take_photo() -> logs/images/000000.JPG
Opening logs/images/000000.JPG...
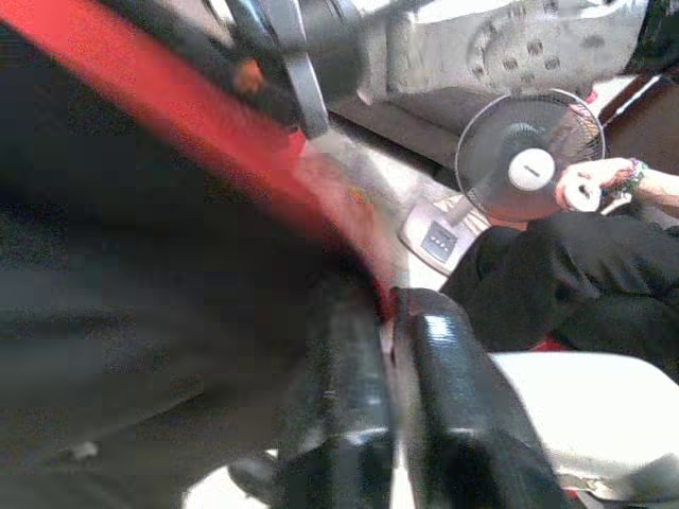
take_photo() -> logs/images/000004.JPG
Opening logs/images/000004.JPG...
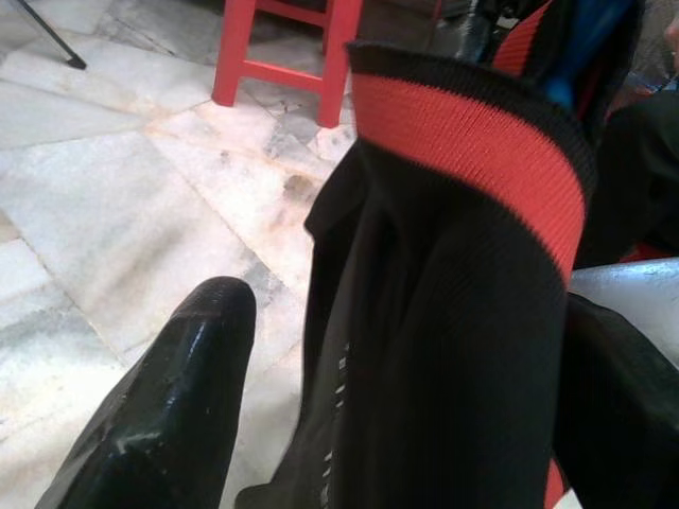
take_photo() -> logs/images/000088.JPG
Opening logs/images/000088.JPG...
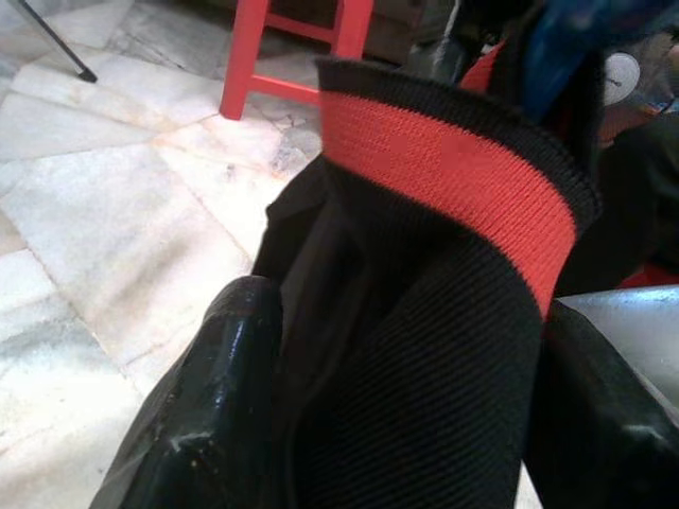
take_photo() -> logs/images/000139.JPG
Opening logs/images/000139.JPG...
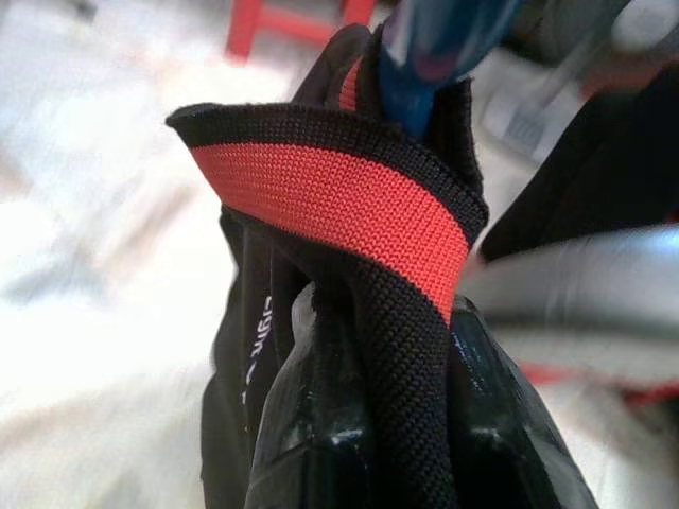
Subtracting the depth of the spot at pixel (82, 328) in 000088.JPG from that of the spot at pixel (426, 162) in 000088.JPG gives -65.9 cm.
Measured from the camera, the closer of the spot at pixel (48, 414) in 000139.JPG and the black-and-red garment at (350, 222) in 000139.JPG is the black-and-red garment at (350, 222) in 000139.JPG.
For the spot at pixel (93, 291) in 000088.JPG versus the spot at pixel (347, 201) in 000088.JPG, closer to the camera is the spot at pixel (347, 201) in 000088.JPG.
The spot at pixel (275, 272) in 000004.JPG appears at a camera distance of 87.9 cm.
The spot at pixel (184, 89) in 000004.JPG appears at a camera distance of 108.0 cm.
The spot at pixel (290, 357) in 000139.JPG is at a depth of 7.0 cm.
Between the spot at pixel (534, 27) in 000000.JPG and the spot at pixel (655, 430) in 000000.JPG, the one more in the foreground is the spot at pixel (534, 27) in 000000.JPG.
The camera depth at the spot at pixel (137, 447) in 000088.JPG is 5.7 cm.
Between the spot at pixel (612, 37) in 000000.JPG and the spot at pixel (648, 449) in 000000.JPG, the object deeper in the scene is the spot at pixel (648, 449) in 000000.JPG.
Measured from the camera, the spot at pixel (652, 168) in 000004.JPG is 52.9 cm away.
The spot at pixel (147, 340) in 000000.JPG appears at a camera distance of 9.8 cm.
